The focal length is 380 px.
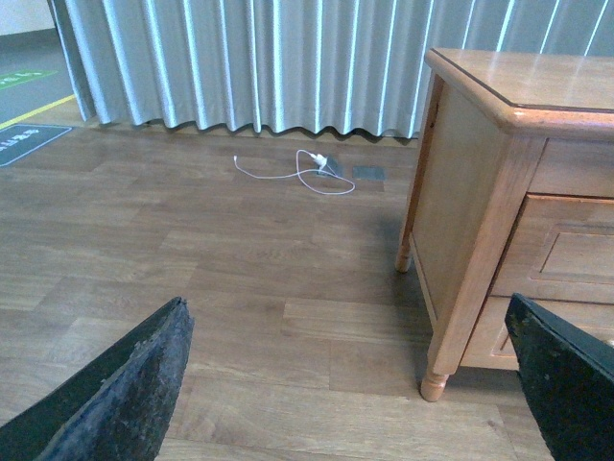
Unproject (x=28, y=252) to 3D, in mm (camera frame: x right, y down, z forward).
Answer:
(-747, 43, 1016)

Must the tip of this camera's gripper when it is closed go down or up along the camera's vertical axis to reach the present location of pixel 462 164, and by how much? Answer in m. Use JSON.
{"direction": "up", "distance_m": 0.122}

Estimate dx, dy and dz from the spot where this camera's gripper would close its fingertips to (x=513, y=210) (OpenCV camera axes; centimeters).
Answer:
(22.9, -5.0, 33.6)

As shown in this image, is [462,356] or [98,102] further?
[98,102]

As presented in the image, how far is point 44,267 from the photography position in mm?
968

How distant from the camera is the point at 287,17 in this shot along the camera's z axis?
5.006 feet

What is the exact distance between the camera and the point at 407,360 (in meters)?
0.760

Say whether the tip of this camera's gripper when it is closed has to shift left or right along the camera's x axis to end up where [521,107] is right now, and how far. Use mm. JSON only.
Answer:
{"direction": "right", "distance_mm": 202}

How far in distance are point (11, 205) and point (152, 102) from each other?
81.0 cm

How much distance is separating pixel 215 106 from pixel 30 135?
84.6cm

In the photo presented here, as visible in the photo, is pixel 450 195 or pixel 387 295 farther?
pixel 387 295

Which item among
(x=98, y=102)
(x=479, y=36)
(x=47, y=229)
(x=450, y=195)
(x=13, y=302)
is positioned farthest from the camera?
(x=98, y=102)

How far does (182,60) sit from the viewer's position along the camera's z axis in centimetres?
165.5

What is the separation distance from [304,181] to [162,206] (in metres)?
0.509

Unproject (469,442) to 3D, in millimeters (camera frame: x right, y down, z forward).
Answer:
(267, 338, 621)

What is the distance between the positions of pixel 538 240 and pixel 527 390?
43.4 centimetres

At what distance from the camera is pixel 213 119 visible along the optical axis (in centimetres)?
181.1

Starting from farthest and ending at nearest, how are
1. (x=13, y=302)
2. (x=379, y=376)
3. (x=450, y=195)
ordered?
(x=13, y=302) > (x=379, y=376) > (x=450, y=195)

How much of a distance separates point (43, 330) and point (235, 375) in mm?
430

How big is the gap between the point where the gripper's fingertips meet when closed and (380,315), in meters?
0.797

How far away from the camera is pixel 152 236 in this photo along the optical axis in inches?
43.21

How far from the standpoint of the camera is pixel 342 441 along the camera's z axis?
2.031ft

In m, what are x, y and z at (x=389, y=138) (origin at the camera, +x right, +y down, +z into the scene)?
(0.409, -0.477, 1.879)

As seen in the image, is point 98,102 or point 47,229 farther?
point 98,102

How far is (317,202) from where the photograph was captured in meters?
1.307

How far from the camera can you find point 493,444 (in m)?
0.619

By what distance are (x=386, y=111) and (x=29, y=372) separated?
5.277 feet
